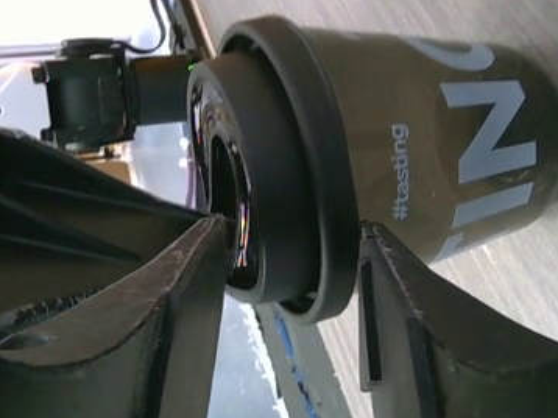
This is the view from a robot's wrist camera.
### Based on this photo, what's the distance between point (315, 275) and the takeout coffee at (469, 152)?
~5.4 cm

### Depth order question: does point (315, 275) come after point (295, 16) going away from the camera? (Y/N)
N

### Which is the closer of the two, point (117, 78) or point (72, 226)?
point (72, 226)

### Say how far point (117, 78) is from point (295, 16).
~19.6 cm

### At what distance from the camera does the takeout coffee at (469, 152) appear?
~16.3 cm

